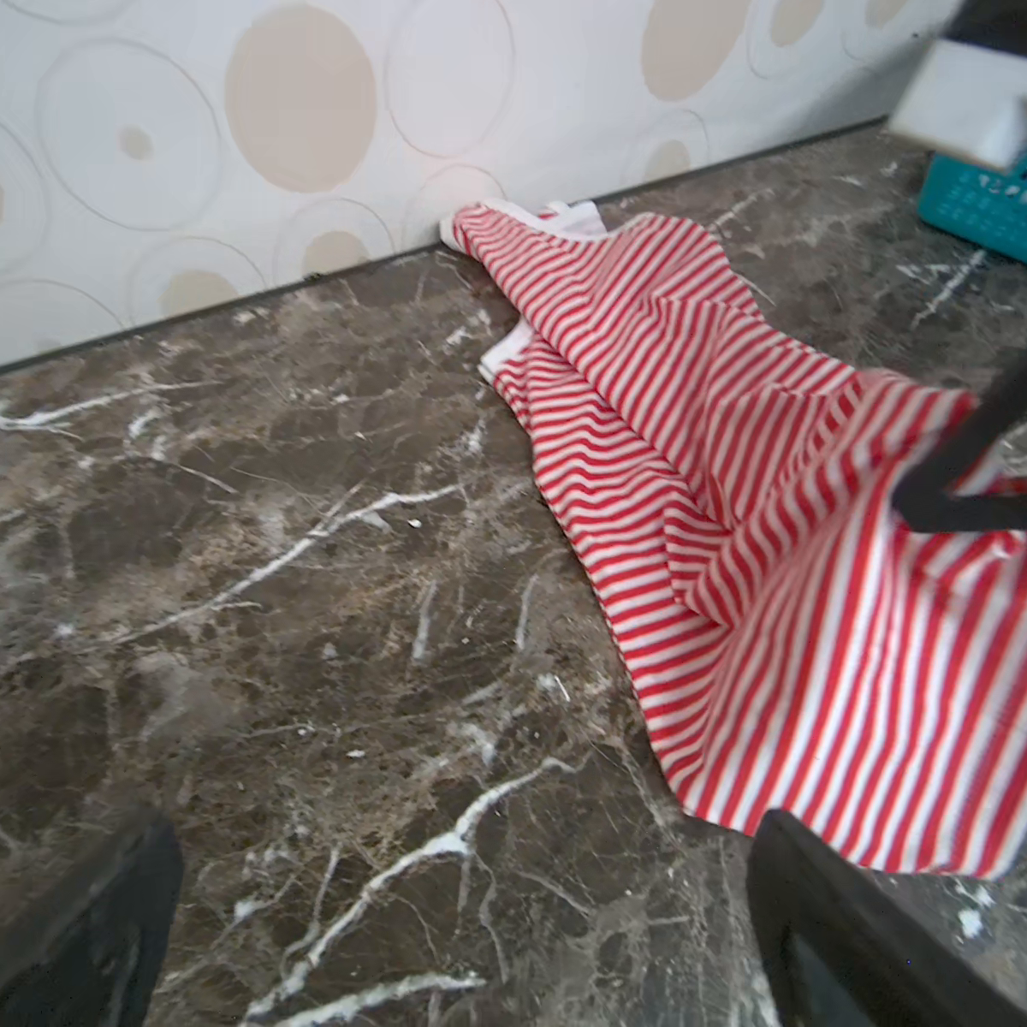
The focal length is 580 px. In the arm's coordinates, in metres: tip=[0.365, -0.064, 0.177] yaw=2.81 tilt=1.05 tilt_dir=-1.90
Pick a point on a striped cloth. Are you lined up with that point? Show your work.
Striped cloth: at (867, 668)
Where the gripper would land if lowered vertically: (460, 894)
Gap right in the picture ≈ 0.151 m
Gap up in the picture ≈ 0.063 m
Picture right, in the arm's axes = (cos(yaw), sin(yaw)) = (cos(2.81), sin(2.81)) = (-0.946, 0.326)
Picture up, in the arm's axes = (-sin(yaw), cos(yaw)) = (-0.326, -0.946)
Move = gap right × picture right + gap up × picture up = 0.151 × (-0.946, 0.326) + 0.063 × (-0.326, -0.946) = (-0.163, -0.010) m
Target = tip + move = (0.365, -0.064) + (-0.163, -0.010) = (0.202, -0.074) m
Distance to move = √((-0.163)² + (-0.010)²) = 0.163 m
Lined up (within 0.02 m)? 0.163 ≥ 0.02, so no
